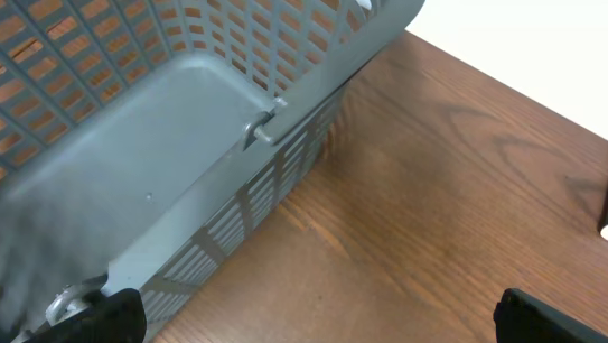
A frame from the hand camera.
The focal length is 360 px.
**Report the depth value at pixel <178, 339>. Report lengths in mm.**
377

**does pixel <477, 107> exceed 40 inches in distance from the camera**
no

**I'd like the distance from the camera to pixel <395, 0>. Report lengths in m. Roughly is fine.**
0.19

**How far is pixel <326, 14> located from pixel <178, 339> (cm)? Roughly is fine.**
35

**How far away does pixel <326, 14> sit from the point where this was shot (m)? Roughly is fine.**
0.30

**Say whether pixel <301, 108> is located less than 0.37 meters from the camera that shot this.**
yes

